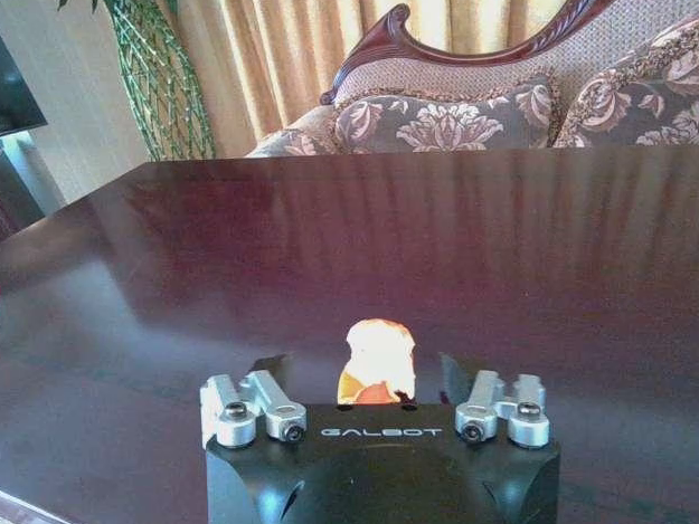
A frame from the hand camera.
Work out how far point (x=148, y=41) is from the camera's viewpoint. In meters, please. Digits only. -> 1.71
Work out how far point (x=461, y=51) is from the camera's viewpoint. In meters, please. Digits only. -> 2.00
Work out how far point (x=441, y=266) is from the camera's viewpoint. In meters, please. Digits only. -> 0.32
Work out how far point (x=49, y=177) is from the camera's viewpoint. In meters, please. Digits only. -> 2.23
